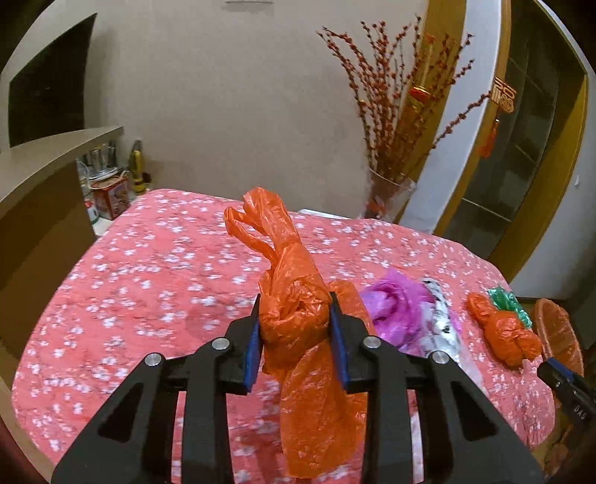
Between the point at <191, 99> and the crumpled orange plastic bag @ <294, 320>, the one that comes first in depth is the crumpled orange plastic bag @ <294, 320>.
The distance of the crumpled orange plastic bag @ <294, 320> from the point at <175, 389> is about 5.6 centimetres.
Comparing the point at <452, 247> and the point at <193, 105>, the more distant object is the point at <193, 105>.
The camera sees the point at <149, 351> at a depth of 13.9 centimetres.
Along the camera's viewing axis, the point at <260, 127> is 74.2 centimetres out.
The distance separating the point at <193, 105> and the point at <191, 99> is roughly 2.7 centimetres.
